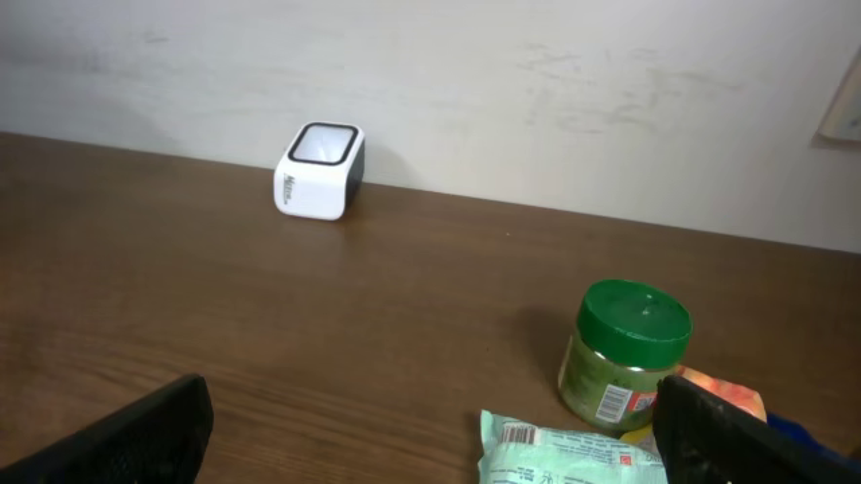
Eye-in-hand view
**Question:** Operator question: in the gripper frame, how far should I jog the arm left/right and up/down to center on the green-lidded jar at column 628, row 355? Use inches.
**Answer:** The sideways and vertical offset from the gripper's axis to the green-lidded jar at column 628, row 355 is 4.7 inches right and 3.9 inches down.

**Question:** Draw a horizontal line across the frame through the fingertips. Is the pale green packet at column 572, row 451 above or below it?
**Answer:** In the frame, the pale green packet at column 572, row 451 is below the fingertips.

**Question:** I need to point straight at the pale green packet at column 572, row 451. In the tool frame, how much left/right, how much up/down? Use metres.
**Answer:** The alignment correction needed for the pale green packet at column 572, row 451 in the end effector's frame is 0.077 metres right and 0.127 metres down.

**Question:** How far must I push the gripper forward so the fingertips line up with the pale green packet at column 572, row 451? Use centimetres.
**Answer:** The pale green packet at column 572, row 451: 9.3 centimetres.

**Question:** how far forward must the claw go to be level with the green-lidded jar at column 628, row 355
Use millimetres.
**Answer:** 136 millimetres in the pointing direction.

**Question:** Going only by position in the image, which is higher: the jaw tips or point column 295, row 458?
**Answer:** The jaw tips are higher in the image.

